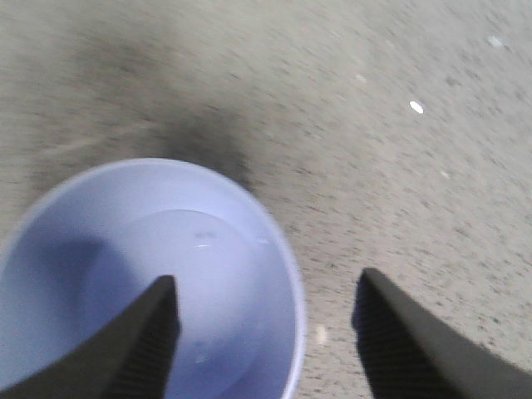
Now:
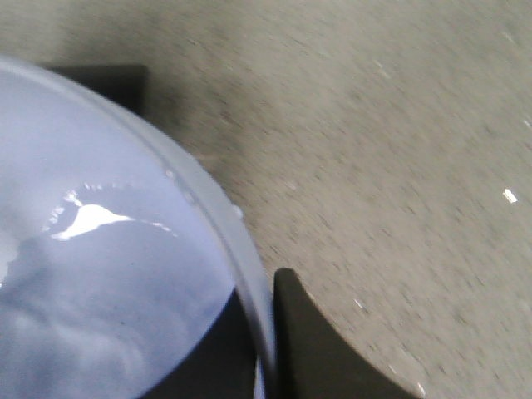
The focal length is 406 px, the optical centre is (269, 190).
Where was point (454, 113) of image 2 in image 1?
out of view
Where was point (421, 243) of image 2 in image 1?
[250, 105]
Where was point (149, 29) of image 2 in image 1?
out of view
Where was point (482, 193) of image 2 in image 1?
[302, 32]
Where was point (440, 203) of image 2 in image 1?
[261, 56]
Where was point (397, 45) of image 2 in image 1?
out of view
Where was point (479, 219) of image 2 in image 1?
[305, 62]
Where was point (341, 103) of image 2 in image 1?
out of view
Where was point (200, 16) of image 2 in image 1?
out of view
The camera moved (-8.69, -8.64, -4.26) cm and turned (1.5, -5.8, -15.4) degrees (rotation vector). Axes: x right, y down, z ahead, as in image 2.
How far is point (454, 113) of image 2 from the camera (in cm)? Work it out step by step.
In image 1: out of view, so can't triangulate
Depth by eye ~ 32.7 cm
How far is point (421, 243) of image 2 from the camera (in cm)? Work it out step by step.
In image 1: (250, 105)
Lens distortion: small
Without the rotation = (250, 105) rotated by (-1.5, 5.8, 15.4) degrees = (312, 119)
Parallax in y = 119 - 243 = -124 px
Pixels from centre = 119 - 190 = -71 px
Depth = (focal length * move down - pixels from centre * move ahead) / parallax = (406 * (-8.64) - (-71) * (-4.26)) / (-124) = (-3507.84 - 302.46) / (-124) = -3810.3 / (-124) = 30.7 cm
